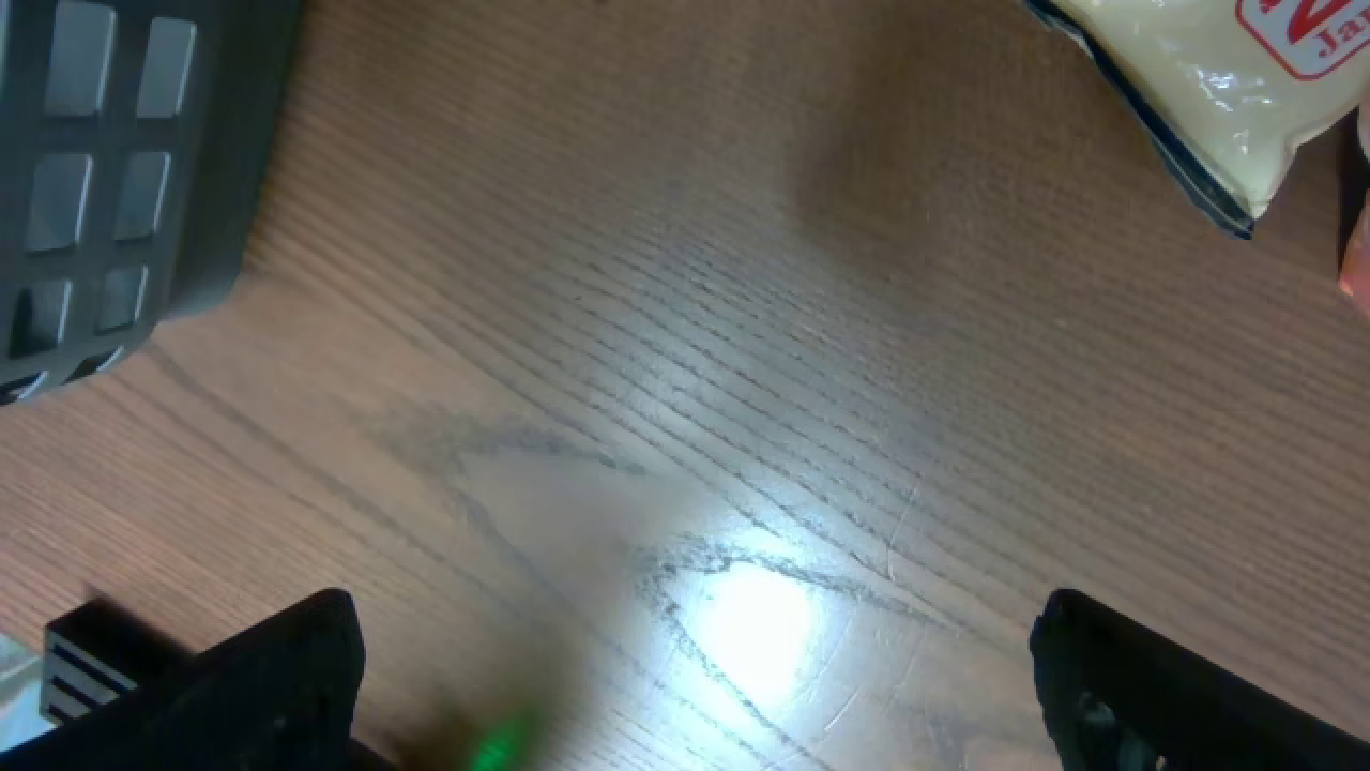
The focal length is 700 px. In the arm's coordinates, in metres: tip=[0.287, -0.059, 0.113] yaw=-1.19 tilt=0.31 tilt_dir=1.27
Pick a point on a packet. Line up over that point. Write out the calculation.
Packet: at (1238, 73)
Going straight down, the gripper lands at: (785, 393)
Gap right in the image ≈ 0.088 m
Gap up in the image ≈ 0.082 m
Image right, in the arm's axes = (cos(yaw), sin(yaw)) = (cos(-1.19), sin(-1.19)) = (0.372, -0.928)
Image up, in the arm's axes = (-sin(yaw), cos(yaw)) = (0.928, 0.372)
Move = gap right · image right + gap up · image up = 0.088 · (0.372, -0.928) + 0.082 · (0.928, 0.372) = (0.109, -0.051) m
Target = tip + move = (0.287, -0.059) + (0.109, -0.051) = (0.396, -0.110) m
Distance to move = √(0.109² + (-0.051)²) = 0.120 m
Lined up to begin with (within 0.02 m)? 0.120 ≥ 0.02, so no
